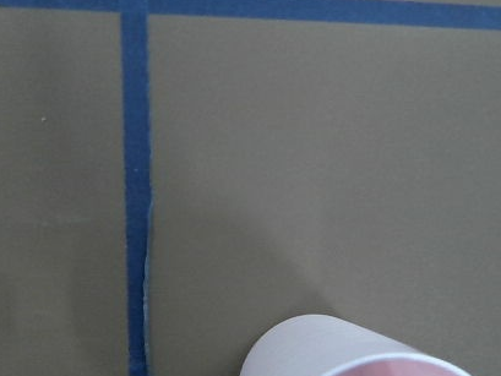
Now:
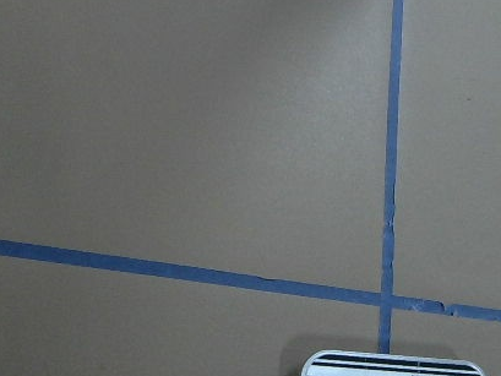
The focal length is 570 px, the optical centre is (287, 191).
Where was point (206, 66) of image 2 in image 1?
out of view
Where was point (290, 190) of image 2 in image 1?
out of view
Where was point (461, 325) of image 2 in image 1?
out of view
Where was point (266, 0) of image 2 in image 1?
out of view
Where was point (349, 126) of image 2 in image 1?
out of view
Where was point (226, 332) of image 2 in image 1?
out of view
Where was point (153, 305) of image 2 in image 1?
out of view
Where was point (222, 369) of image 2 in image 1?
out of view
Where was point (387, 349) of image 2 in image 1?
out of view
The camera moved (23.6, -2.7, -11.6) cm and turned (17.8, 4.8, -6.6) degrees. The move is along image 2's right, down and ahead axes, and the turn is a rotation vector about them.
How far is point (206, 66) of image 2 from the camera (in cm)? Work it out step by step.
In image 1: out of view, so can't triangulate
Depth ≈ 44.2 cm
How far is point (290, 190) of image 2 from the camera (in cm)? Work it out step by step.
In image 1: out of view, so can't triangulate
Depth ≈ 43.9 cm
